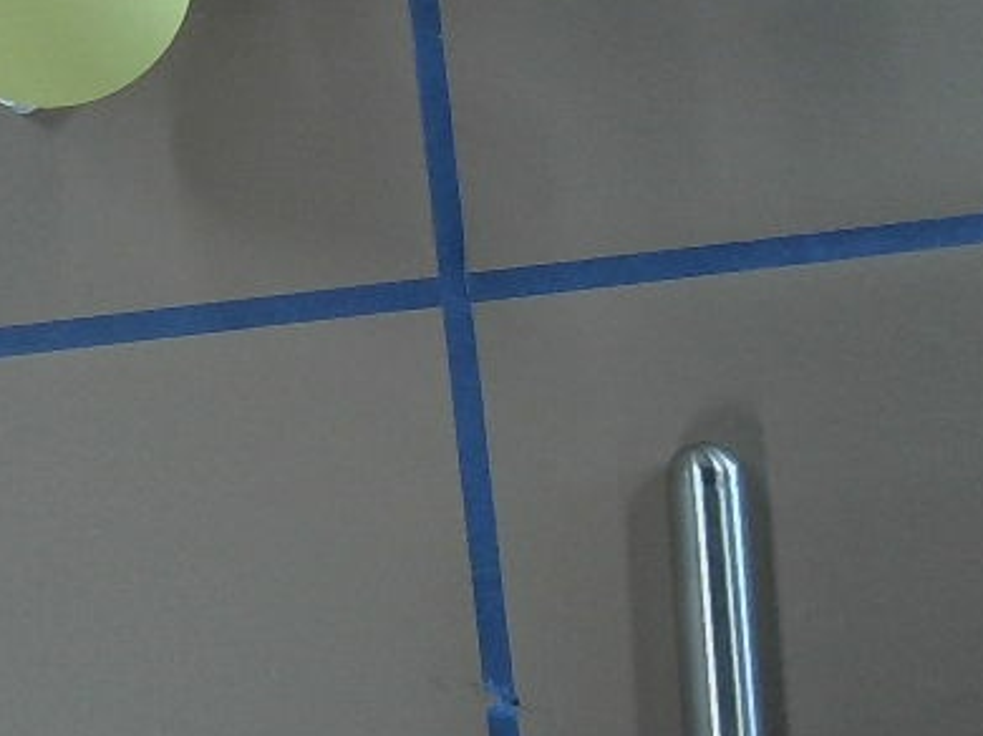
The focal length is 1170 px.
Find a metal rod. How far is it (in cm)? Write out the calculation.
Pixel: (709, 497)
Edge pixels: (687, 699), (762, 693)
Size in the image = sqrt((762 - 687)^2 + (699 - 693)^2) = 75 px
Real size: about 2.4 cm
Depth = focal length * real size / size in the image = 1170 * 2.4 / 75 = 37.4 cm
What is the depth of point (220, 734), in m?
0.383
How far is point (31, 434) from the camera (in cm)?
38.5
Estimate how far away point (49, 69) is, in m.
0.285
